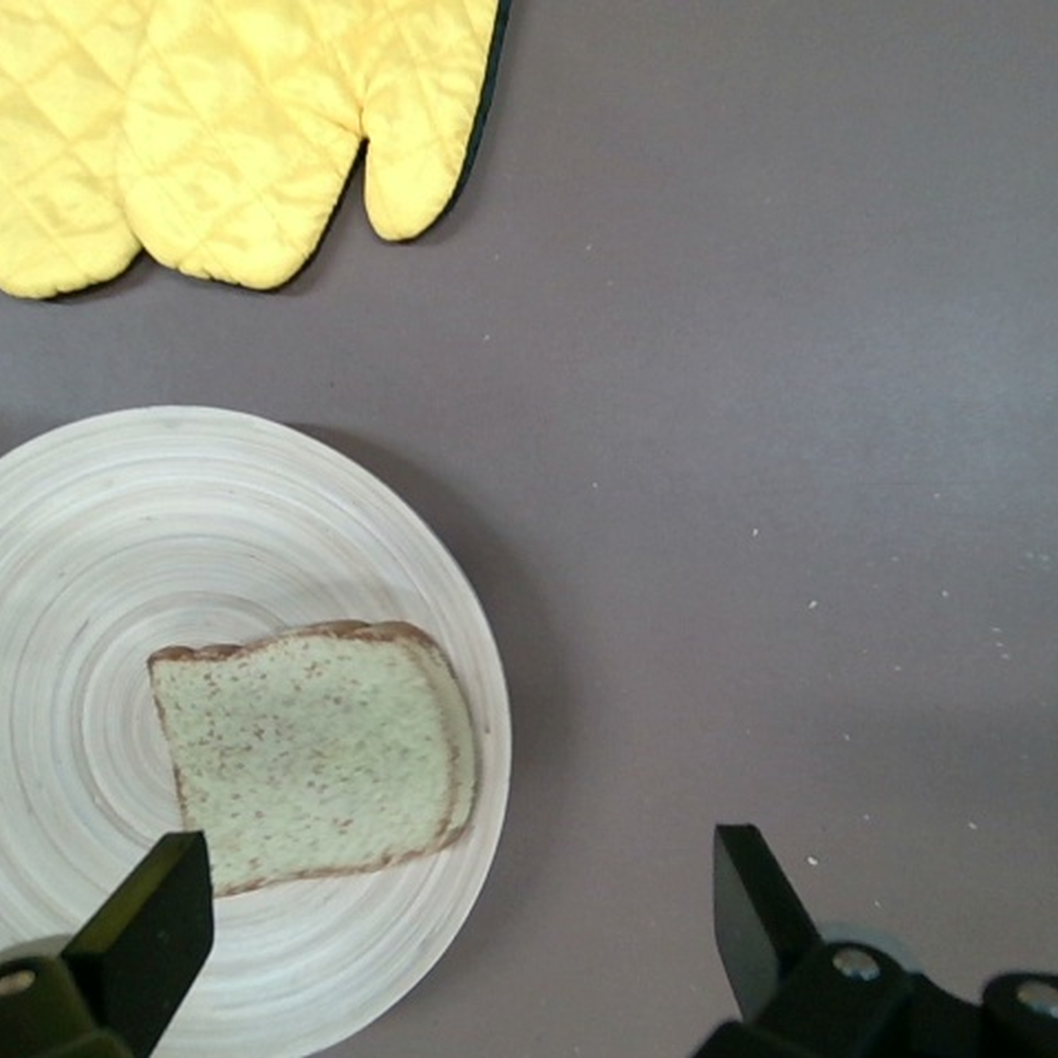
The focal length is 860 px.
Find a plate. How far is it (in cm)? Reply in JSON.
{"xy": [128, 534], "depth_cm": 38.8}
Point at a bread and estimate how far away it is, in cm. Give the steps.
Pixel: (320, 739)
Endpoints: (298, 629), (340, 873)
Apparent span = √((340 − 298)² + (873 − 629)²) = 248 px
Real span ≈ 11.3 cm
Depth = focal length × real span / apparent span = 860 × 11.3 / 248 = 39.2 cm
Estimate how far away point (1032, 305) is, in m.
0.363
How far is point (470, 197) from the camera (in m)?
0.377
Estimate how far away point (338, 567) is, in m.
0.378
